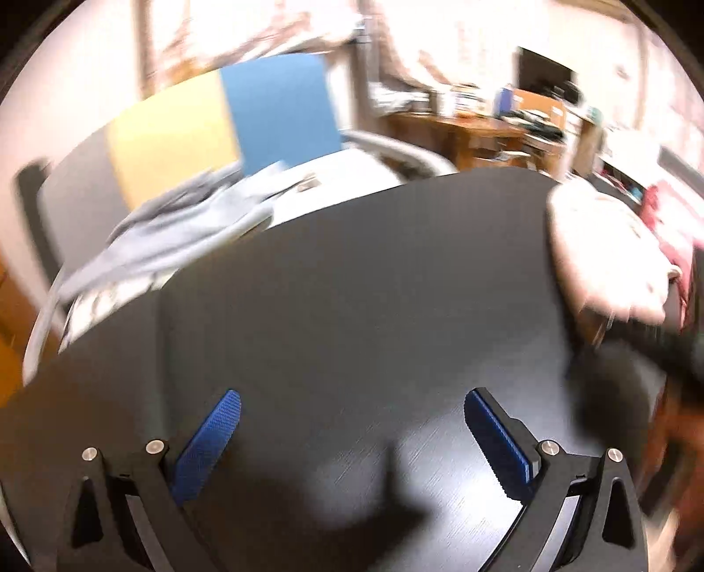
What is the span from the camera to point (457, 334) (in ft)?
0.735

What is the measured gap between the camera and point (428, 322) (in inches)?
9.28

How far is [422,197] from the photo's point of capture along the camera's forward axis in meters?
0.399

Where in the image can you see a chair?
[229, 119]

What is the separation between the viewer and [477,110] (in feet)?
3.027

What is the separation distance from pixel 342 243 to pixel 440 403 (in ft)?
0.724

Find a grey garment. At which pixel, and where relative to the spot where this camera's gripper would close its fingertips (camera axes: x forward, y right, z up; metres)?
(185, 229), offset (0.413, -0.400, 0.220)

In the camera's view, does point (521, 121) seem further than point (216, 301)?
Yes

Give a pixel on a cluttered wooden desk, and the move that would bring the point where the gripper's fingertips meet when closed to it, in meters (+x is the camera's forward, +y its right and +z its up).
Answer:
(476, 127), offset (0.637, 0.468, 0.707)

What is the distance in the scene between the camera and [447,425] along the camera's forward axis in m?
0.173

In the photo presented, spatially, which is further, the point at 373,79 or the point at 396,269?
the point at 373,79

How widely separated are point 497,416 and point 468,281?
20.4 cm

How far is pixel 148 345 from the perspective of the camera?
0.248 metres

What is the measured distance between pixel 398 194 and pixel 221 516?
1.540ft

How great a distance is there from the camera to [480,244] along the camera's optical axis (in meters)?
0.306

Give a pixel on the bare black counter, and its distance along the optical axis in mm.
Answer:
(352, 285), 277 mm

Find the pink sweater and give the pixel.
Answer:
(602, 251)

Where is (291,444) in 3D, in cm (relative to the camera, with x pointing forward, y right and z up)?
(17.4, -4.3, -9.9)

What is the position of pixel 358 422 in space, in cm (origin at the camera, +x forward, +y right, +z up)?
(18.3, 0.5, -8.3)

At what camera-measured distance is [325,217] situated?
377mm

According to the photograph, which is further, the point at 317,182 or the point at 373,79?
the point at 373,79

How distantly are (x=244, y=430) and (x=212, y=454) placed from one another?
0.114 meters
